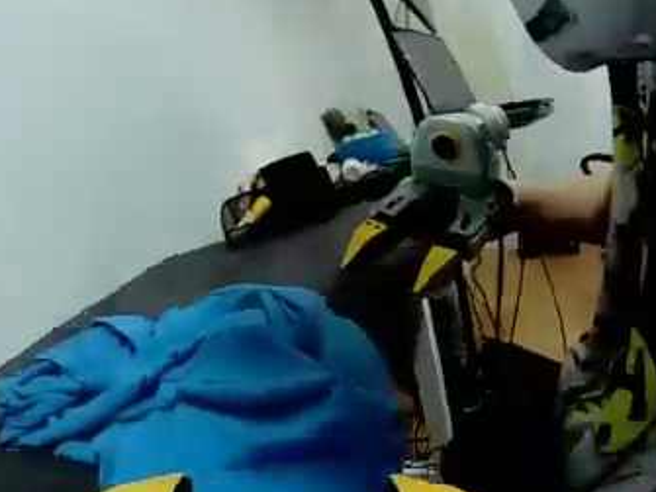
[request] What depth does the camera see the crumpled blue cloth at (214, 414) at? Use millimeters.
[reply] Estimated at 182 mm.
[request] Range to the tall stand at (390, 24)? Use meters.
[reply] Around 0.999 m.
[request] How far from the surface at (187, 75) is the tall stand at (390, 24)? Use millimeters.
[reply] Looks like 692 mm.
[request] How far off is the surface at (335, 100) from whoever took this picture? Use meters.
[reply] Maybe 2.527 m.
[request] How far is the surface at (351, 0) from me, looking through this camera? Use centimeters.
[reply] 231.4 cm.
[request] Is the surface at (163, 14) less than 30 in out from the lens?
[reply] No
